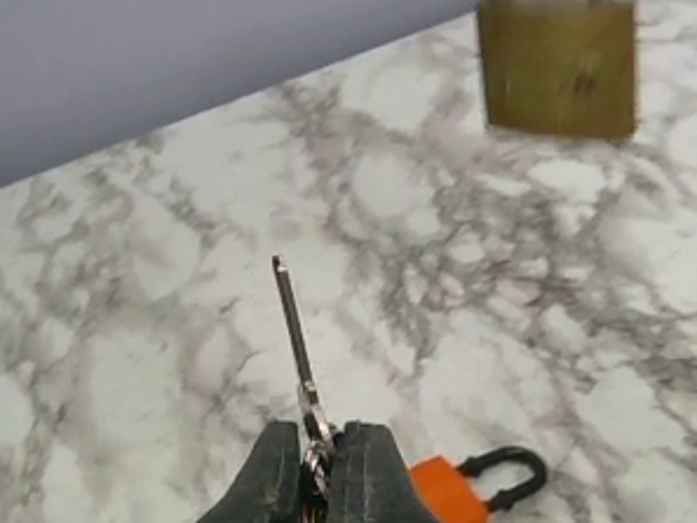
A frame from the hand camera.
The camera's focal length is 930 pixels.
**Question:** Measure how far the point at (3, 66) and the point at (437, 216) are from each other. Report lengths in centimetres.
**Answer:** 36.7 centimetres

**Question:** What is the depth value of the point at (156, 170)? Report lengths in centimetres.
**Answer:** 71.4 centimetres

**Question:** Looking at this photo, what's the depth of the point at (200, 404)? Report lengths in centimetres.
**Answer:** 50.7 centimetres

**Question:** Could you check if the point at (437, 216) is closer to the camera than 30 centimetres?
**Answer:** No

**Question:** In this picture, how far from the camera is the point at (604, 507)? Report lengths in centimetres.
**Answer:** 41.0 centimetres

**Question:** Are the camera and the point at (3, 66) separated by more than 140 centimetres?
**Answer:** No

